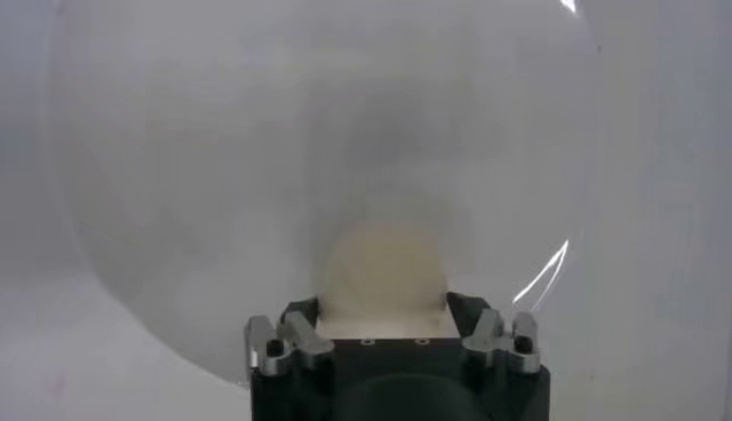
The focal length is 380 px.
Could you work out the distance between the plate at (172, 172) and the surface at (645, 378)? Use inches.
15.7 in
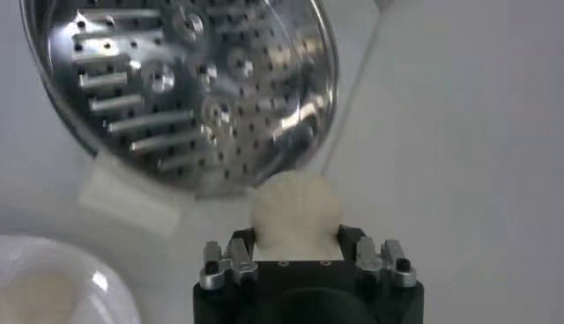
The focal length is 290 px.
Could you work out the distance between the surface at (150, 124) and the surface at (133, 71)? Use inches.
2.2 in
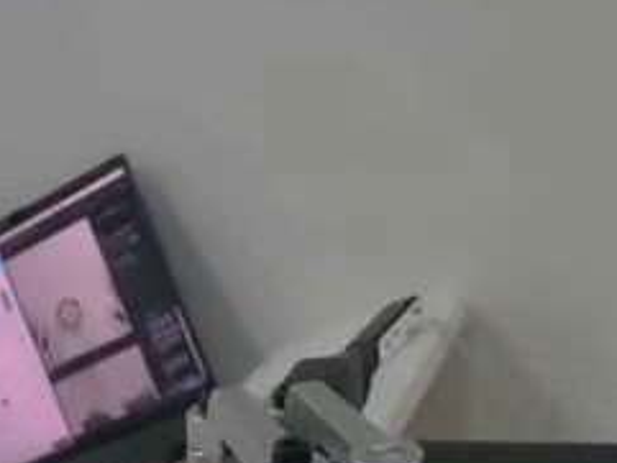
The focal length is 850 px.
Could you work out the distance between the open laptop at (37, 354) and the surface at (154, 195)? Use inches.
8.6 in
